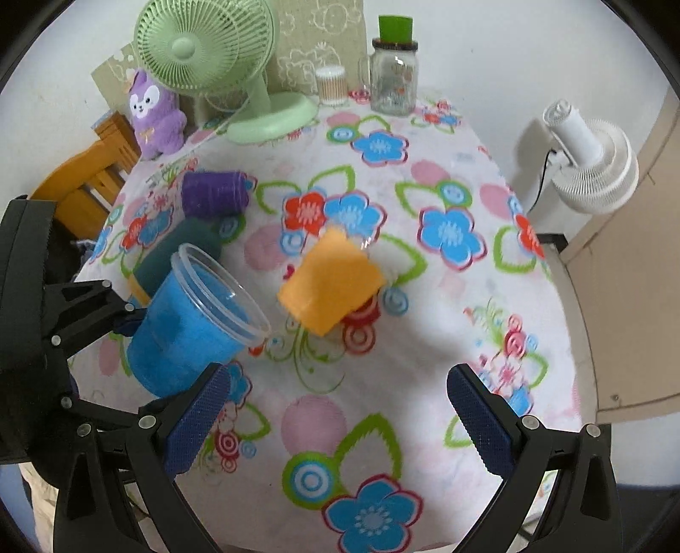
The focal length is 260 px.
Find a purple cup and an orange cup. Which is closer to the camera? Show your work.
Purple cup: pixel (214, 194), depth ≈ 25.9 cm
Orange cup: pixel (332, 285), depth ≈ 19.3 cm
Depths: 19.3 < 25.9
Closer to the camera: orange cup
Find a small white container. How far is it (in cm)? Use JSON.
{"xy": [332, 85], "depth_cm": 36.2}
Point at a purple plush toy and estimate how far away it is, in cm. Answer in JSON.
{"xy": [155, 114], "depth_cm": 32.4}
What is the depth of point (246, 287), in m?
0.260
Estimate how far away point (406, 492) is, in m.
0.168
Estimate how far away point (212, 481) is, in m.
0.181
